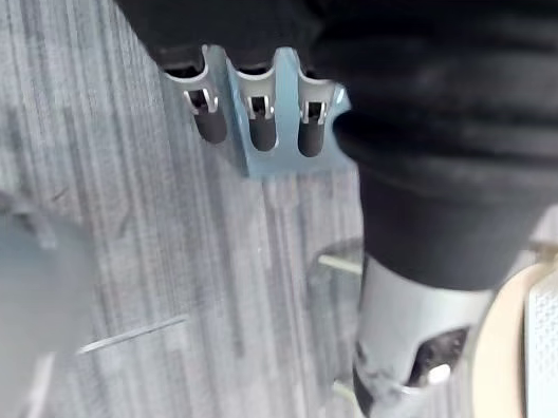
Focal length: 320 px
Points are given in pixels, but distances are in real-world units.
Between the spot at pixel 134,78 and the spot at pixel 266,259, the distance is 45.0 centimetres.
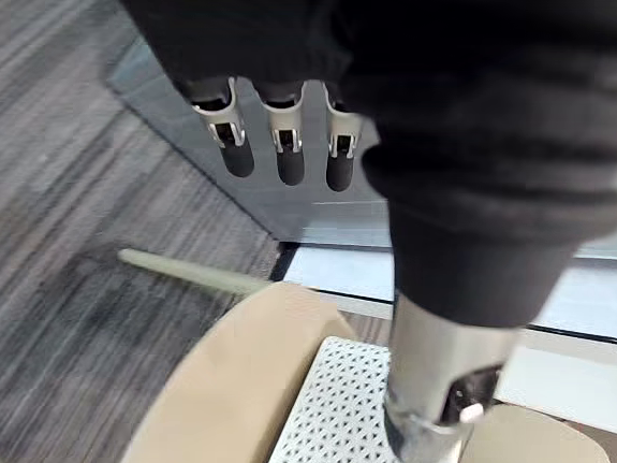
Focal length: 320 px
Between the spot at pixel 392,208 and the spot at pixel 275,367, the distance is 31.5 centimetres.
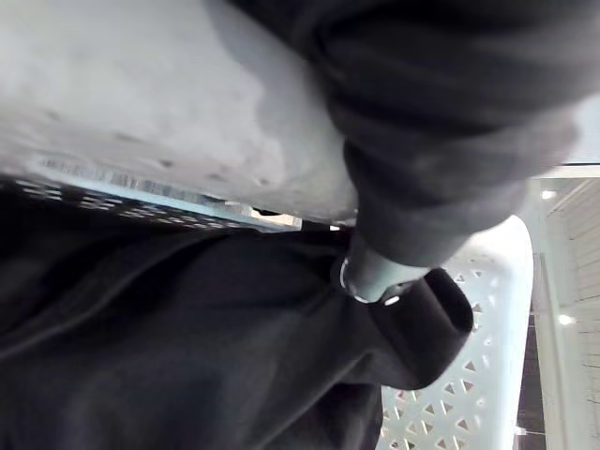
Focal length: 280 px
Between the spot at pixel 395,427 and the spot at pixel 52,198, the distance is 24.5 centimetres.
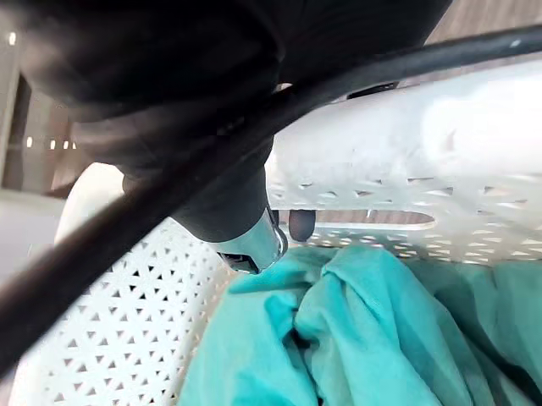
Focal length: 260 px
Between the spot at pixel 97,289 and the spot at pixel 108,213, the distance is 13.4 centimetres.
